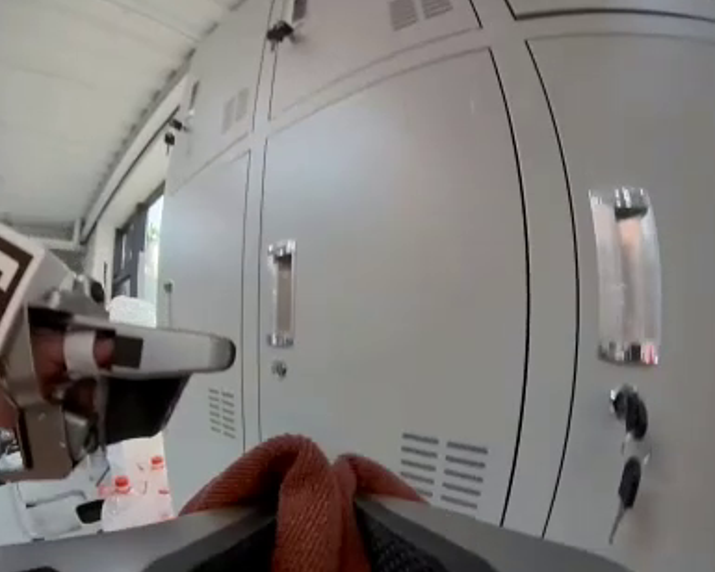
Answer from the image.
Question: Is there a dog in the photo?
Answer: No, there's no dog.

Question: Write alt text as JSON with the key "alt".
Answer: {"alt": "A gripper holding a reddish-brown cloth in front of grey metal lockers"}

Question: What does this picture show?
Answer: A gripper holds a reddish cloth in front of grey lockers with shiny handles and keys, with part of another robotic device at the left.

Question: So how far away from us is the grey locker doors at pixel (390, 325) in this picture (centimetres)?
Answer: 22.4

Question: What's the z-distance of the surface at (398, 249) from the camera (centimetres)?
Answer: 23.1

Question: How far off is the red cloth at pixel (311, 565) from whoever took this picture (centimetres)?
Answer: 5.4

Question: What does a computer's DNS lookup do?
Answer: Turns domain names into IP addresses.

Question: Guess how far the surface at (251, 208) is from the lens. I need it in centimetres.
Answer: 33.9

